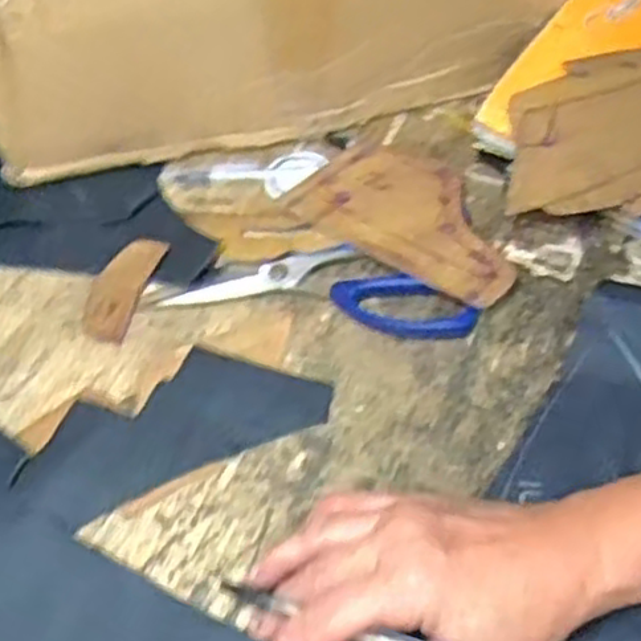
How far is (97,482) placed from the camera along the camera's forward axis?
17.08 inches

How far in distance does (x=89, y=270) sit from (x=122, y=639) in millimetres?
219

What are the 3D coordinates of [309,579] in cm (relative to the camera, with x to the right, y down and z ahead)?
(-0.5, 10.5, 35.8)

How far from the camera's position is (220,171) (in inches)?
21.50

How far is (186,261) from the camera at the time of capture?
50.6 centimetres

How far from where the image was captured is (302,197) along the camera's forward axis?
513 mm

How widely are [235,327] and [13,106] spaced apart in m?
0.170

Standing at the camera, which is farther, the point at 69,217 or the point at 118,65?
the point at 69,217

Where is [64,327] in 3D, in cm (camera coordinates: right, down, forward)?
(-14.1, 0.4, 49.5)

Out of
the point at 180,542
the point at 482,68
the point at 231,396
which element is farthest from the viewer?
the point at 482,68

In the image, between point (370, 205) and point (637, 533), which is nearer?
point (637, 533)

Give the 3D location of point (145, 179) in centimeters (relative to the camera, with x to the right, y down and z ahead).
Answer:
(-10.6, -8.5, 54.7)

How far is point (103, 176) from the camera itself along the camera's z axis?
548 millimetres

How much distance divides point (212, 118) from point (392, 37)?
0.377ft

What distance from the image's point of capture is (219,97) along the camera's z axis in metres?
0.516

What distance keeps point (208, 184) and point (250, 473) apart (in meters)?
0.199

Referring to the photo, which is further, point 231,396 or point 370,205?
point 370,205

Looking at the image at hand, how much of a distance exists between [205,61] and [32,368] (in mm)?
190

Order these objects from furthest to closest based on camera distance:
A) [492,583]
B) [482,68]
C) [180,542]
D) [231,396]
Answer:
[482,68], [231,396], [180,542], [492,583]

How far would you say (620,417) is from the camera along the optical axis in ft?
1.375

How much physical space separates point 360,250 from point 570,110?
5.51 inches

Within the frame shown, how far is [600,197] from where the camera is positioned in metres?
0.464

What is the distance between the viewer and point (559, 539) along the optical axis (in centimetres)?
34.3
